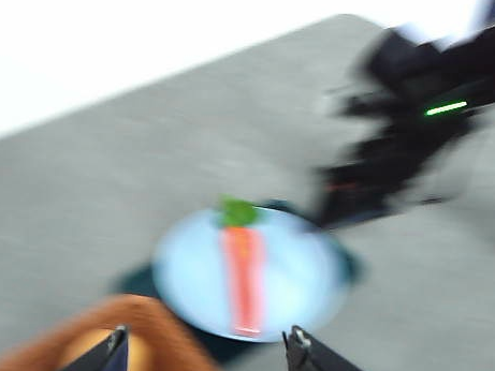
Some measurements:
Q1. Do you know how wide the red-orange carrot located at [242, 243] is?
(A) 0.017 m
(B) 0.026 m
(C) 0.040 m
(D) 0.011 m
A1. C

